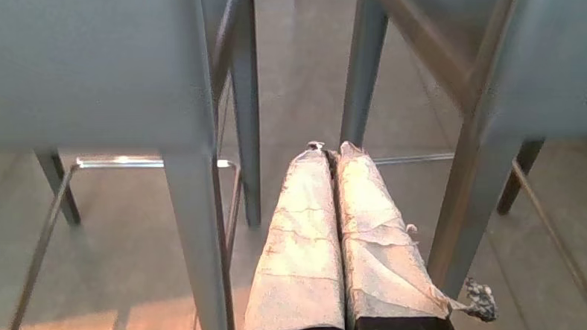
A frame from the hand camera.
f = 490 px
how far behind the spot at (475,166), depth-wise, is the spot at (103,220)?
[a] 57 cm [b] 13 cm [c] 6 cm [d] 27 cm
a
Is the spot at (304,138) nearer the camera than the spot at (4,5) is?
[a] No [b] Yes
a
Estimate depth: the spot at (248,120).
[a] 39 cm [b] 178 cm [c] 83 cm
c
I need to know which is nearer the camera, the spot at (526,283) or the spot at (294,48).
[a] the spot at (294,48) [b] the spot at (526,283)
b
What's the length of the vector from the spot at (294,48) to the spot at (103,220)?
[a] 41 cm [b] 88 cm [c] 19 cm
b
